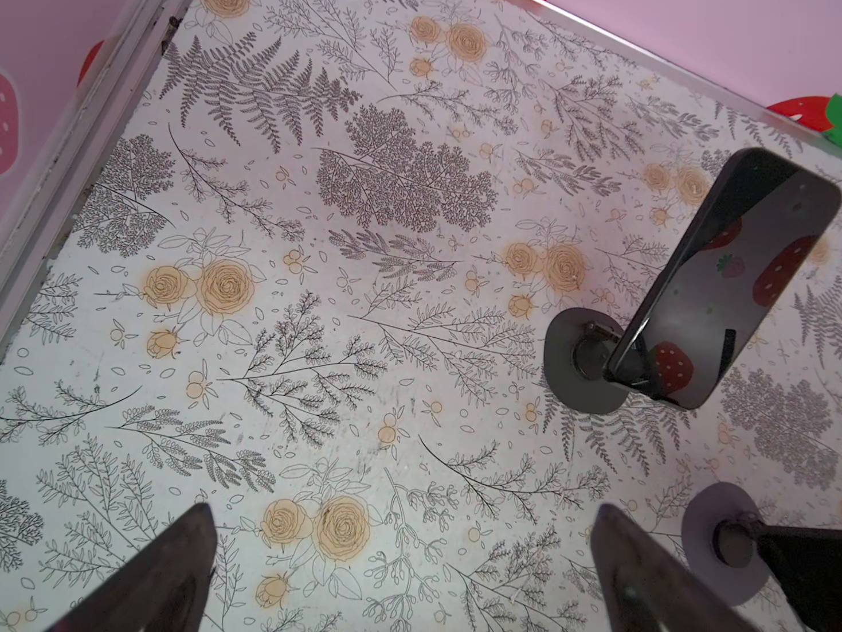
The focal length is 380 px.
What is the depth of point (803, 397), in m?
0.348
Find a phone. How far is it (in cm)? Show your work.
Pixel: (763, 217)
Edge pixels: (673, 252), (769, 309)
Apparent size = sqrt((769 - 673)^2 + (309 - 252)^2) = 112 px
Physical size: about 7.0 cm
Depth = focal length * physical size / apparent size = 380 * 7.0 / 112 = 23.8 cm
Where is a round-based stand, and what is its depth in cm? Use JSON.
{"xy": [580, 346], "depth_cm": 31.5}
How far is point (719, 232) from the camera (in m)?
0.220
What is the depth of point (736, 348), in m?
0.240
